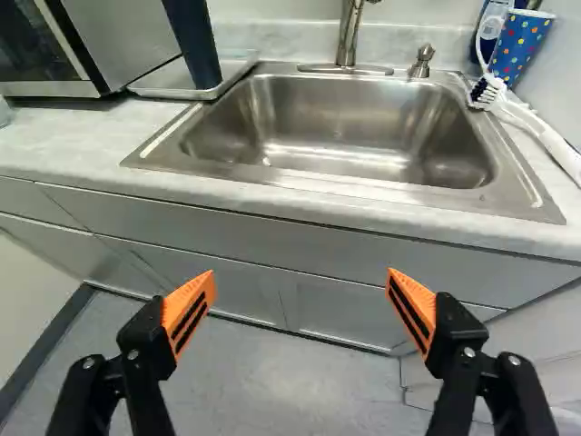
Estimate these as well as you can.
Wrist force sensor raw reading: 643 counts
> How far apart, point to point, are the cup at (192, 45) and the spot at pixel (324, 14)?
38.2 centimeters
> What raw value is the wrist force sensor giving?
643 counts
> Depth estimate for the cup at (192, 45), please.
46.0 centimeters
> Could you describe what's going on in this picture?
A gripper with two open fingers is in front of a pale kitchen counter with a sink set into it. Grey cabinets run below the counter, and various items, including a brush and a steel-coloured appliance, sit around the sink.
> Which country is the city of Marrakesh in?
Marrakesh is in Morocco.
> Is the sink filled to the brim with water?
No, the sink basin looks empty.
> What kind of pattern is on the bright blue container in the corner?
It is covered in multicoloured dots.
